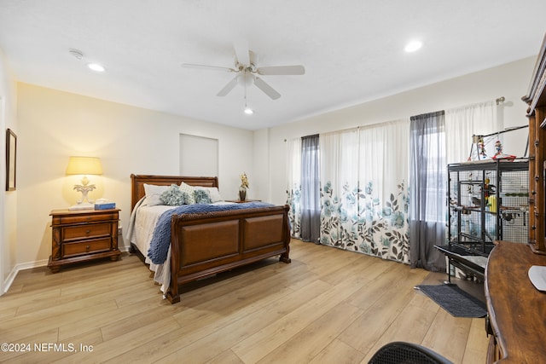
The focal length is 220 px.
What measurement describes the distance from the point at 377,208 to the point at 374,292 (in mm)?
1523

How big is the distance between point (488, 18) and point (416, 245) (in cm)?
261

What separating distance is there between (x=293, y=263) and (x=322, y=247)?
1.05 m

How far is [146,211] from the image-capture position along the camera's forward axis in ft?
10.7

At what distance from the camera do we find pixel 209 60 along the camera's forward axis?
2.53 m

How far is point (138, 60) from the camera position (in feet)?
8.25

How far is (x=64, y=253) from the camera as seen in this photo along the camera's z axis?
2963 millimetres

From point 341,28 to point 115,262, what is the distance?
4144mm

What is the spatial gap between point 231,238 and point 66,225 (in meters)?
2.26

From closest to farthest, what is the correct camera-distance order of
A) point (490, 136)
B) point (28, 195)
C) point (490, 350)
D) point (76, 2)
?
point (490, 350) → point (76, 2) → point (490, 136) → point (28, 195)

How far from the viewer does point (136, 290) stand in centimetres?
249

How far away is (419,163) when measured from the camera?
3.11m

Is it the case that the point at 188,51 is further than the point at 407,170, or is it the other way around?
the point at 407,170

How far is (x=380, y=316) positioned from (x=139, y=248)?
3289 millimetres

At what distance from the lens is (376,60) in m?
2.53

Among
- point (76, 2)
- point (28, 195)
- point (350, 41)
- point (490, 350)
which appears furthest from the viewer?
point (28, 195)

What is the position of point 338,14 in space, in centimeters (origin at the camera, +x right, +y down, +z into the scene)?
(54, -139, 184)

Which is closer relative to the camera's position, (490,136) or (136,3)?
(136,3)

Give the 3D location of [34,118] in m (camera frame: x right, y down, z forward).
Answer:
(-3.38, -0.91, 3.15)

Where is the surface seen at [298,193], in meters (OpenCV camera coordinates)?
(0.55, 0.26, 4.84)

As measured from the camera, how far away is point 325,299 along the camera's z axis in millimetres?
2314

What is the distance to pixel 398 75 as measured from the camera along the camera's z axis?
2854 mm

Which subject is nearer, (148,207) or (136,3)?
(136,3)
